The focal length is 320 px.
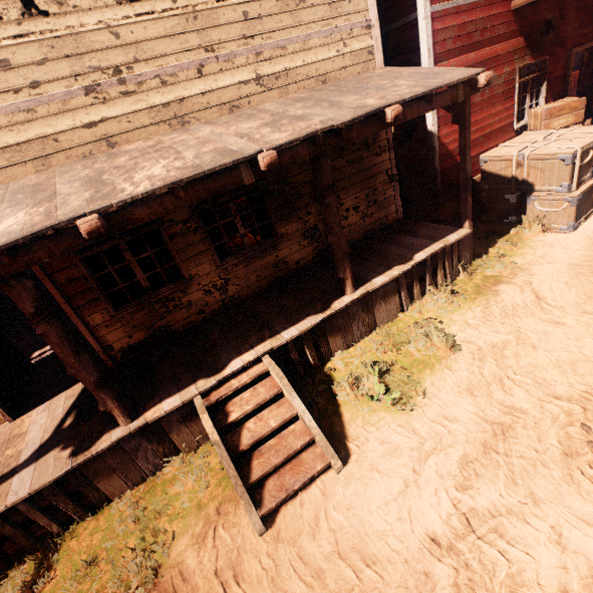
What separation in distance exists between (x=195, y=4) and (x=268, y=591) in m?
7.65

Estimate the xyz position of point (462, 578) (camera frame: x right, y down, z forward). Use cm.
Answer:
(154, 262, 293)

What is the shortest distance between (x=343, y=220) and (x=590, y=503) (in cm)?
598

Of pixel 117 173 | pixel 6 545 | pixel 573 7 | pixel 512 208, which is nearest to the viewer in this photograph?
pixel 117 173

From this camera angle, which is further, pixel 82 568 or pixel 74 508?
pixel 74 508

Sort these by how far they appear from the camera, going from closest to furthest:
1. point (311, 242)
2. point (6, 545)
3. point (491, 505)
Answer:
point (491, 505) → point (6, 545) → point (311, 242)

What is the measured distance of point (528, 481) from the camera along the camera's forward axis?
341cm

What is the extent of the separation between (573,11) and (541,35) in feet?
5.01

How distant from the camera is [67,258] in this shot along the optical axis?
16.8 feet

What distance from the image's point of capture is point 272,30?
17.9ft

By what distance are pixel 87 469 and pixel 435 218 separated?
9.54 metres

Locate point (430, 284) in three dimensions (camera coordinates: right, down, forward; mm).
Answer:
(2787, -247, 6562)

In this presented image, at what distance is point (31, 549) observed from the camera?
434 cm

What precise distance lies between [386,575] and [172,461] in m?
3.32

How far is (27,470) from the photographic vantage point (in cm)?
435

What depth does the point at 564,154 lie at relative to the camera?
21.5 ft

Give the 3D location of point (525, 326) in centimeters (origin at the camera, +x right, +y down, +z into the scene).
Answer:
(382, 50, 525)

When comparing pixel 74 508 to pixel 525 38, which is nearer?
pixel 74 508

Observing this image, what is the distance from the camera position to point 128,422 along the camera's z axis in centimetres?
450

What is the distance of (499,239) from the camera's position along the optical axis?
783cm

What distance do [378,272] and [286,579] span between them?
472cm

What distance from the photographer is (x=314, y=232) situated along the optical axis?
23.2ft
